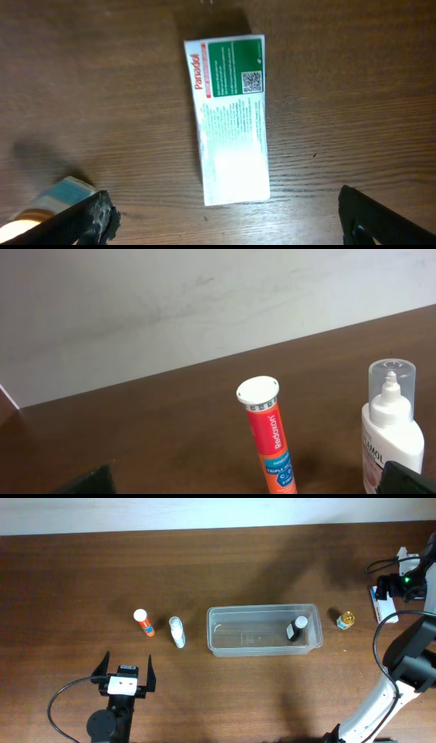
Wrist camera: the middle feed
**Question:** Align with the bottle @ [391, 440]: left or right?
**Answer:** Right.

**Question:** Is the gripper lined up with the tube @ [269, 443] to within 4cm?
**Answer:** Nope.

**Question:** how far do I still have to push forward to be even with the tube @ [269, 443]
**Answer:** 11.4cm.

